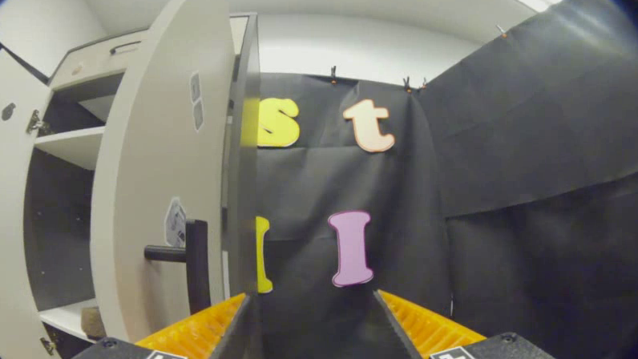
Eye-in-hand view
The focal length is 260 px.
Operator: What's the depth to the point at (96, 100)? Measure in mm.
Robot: 440
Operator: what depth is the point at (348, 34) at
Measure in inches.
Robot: 55.3
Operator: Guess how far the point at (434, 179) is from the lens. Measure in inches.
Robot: 36.3
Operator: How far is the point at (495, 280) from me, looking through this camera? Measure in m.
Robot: 0.661
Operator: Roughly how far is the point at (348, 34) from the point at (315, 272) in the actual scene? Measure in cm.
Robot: 155.4
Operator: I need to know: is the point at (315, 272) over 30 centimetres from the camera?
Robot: yes
